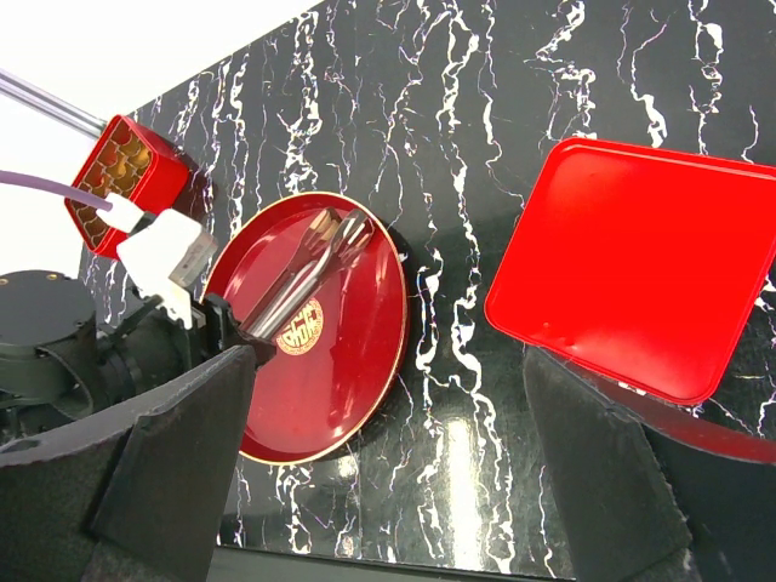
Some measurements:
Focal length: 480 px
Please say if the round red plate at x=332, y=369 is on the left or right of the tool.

left

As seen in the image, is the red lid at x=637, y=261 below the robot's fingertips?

no

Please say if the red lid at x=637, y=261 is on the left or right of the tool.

right

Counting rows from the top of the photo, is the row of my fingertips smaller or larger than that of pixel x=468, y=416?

smaller

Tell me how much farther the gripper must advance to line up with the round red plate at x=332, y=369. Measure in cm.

roughly 18.4 centimetres

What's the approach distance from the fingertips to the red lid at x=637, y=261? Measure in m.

roughly 0.184 metres

